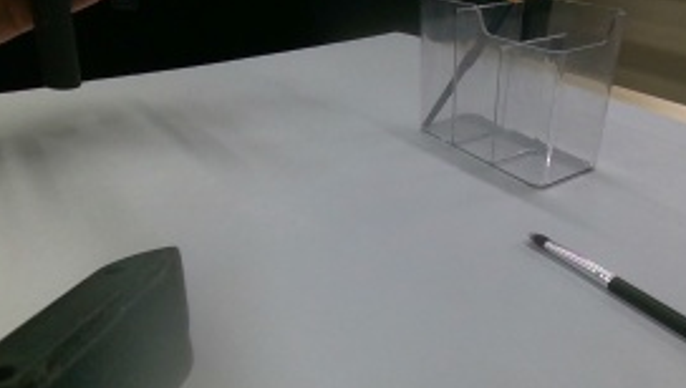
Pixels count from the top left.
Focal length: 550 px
depth to the spot at (142, 86) (inches): 22.0
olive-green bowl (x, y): can't see any olive-green bowl
the spot at (513, 207) depth value (inches): 12.4
black brush (x, y): (626, 291)
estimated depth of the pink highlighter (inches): no pink highlighter in this image
